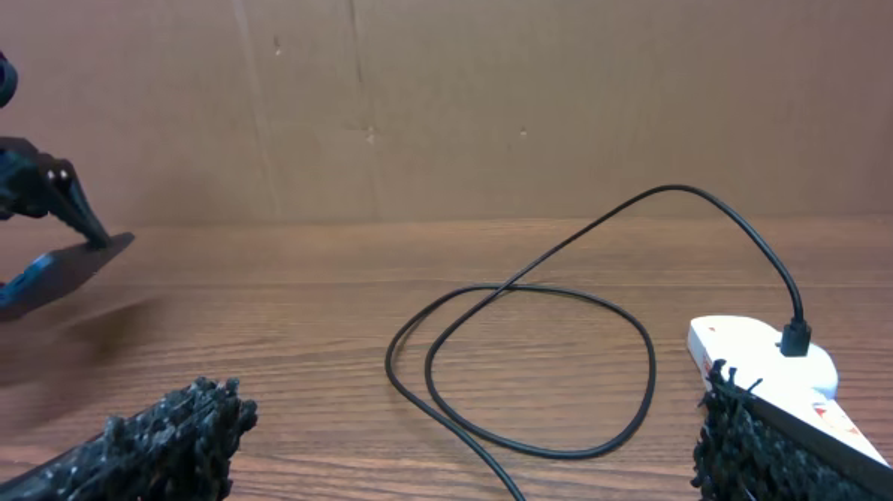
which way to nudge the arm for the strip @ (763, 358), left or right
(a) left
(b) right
b
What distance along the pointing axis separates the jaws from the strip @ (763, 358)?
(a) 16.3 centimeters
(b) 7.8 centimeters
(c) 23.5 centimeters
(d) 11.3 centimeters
a
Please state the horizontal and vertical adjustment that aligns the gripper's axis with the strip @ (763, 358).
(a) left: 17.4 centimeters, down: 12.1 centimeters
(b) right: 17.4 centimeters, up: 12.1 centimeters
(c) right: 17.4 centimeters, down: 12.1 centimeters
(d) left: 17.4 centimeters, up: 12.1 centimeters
c
